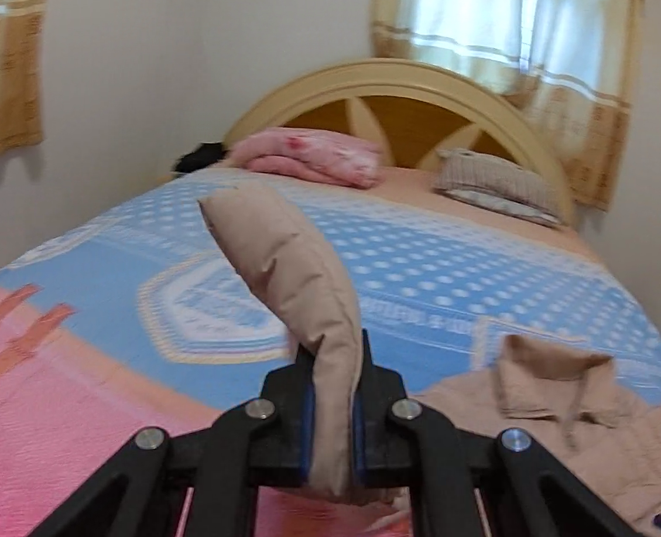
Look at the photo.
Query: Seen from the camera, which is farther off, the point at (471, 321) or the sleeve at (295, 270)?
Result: point at (471, 321)
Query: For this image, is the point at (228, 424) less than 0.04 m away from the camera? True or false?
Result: False.
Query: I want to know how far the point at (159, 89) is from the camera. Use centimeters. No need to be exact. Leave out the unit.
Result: 177
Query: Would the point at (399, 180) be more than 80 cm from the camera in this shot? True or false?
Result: True.
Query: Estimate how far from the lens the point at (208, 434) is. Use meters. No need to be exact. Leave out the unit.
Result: 0.07
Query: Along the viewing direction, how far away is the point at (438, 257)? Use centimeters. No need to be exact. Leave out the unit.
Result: 86
